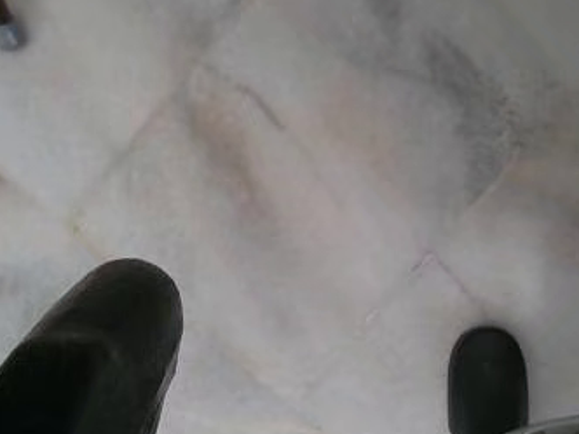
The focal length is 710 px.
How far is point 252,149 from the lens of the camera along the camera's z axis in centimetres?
61.8

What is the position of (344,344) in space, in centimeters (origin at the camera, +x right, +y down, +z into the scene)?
(4.7, 10.9, 60.0)

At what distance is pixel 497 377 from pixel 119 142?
0.38 meters

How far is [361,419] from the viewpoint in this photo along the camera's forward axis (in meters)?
0.59

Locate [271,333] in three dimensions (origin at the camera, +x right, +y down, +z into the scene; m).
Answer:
(-0.015, 0.101, 0.611)

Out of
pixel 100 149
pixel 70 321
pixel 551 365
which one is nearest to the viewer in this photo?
pixel 70 321

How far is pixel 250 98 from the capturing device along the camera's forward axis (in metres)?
0.62

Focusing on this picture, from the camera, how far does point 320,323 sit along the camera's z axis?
604 mm

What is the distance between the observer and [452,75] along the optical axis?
59.5 centimetres

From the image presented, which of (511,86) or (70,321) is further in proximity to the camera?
(511,86)

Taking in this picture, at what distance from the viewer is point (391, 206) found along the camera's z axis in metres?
0.60

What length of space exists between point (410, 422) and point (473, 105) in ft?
0.90

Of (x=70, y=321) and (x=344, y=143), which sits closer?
(x=70, y=321)

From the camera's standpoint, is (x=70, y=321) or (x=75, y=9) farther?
(x=75, y=9)

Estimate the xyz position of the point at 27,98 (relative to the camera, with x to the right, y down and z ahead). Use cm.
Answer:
(-22.5, -10.1, 64.7)

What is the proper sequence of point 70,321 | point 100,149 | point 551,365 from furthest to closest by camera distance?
point 100,149, point 551,365, point 70,321

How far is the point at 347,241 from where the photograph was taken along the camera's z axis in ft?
1.97

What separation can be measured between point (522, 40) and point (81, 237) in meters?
0.41

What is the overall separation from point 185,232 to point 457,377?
0.856ft

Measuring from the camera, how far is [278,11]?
24.44 inches

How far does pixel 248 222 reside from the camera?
0.62 metres

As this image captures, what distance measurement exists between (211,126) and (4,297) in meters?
0.24

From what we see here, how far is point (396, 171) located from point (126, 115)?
23.7 centimetres
